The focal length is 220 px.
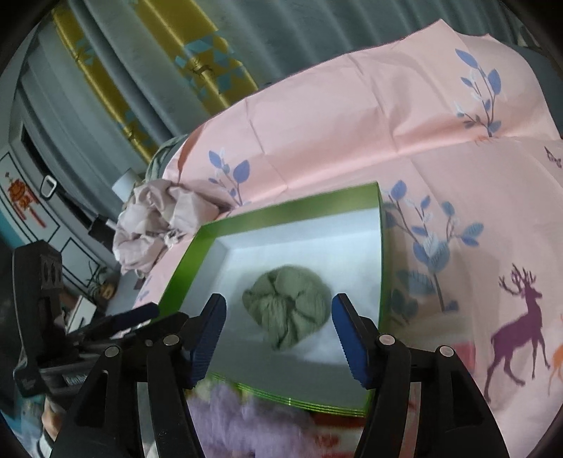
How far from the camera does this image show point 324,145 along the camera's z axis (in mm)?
381

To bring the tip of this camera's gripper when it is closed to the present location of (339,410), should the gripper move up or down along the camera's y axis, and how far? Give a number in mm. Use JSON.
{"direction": "down", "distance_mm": 57}

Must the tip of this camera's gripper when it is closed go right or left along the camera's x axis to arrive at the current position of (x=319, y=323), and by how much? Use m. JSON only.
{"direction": "right", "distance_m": 0.038}

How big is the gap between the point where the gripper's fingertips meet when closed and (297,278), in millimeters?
108

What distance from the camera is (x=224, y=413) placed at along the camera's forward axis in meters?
0.105

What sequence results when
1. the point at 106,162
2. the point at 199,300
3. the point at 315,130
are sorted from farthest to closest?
the point at 106,162 > the point at 315,130 > the point at 199,300

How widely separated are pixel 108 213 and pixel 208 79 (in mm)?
1306

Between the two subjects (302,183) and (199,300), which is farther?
(302,183)

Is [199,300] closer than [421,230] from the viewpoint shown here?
No

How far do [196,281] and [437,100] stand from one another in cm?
51.9

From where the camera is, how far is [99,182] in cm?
107.7

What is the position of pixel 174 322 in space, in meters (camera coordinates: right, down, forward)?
(-0.073, 0.056, 0.131)

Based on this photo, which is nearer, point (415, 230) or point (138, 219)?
point (415, 230)

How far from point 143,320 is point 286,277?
170 millimetres

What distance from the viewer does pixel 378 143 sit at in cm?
35.3

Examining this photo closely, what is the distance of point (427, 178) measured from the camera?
24.8 centimetres

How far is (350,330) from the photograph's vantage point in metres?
0.086

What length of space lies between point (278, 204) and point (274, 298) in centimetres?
11.1

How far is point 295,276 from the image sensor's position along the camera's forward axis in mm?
238

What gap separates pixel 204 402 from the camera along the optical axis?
11.7cm

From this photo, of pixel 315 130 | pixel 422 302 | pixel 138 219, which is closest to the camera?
pixel 422 302

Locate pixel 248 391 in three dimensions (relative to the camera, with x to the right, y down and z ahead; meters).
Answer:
(-0.021, 0.102, 0.122)

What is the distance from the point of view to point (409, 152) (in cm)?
32.8

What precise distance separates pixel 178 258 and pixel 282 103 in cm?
39.7

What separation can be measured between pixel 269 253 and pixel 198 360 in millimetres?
247

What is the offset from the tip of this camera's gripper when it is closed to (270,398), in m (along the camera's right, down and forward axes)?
(-0.007, 0.065, -0.016)

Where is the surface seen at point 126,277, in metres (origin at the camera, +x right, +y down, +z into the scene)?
(-1.519, 0.365, 1.761)
